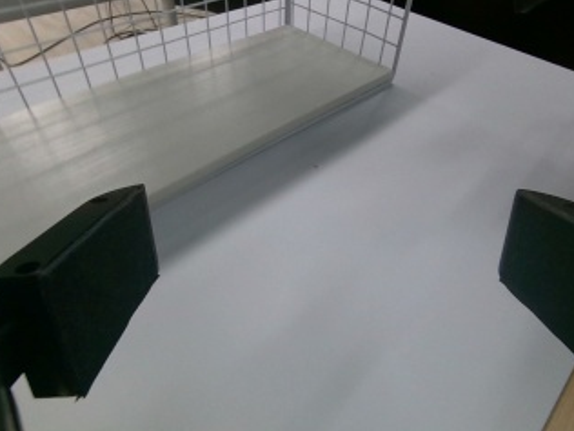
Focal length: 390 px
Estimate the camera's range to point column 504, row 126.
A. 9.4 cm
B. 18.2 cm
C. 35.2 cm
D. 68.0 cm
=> C. 35.2 cm
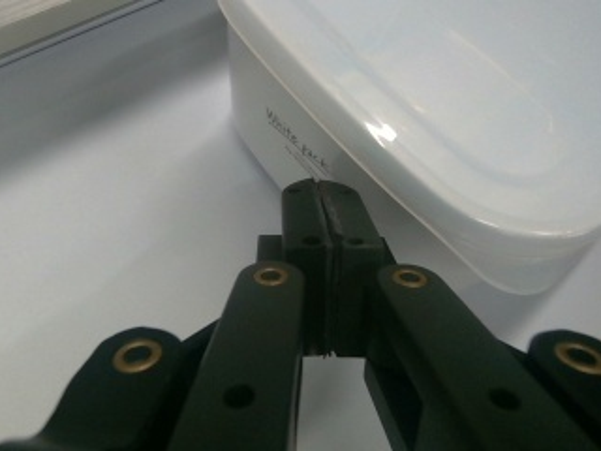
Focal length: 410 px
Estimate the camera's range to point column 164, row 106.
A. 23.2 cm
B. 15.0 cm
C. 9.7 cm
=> B. 15.0 cm
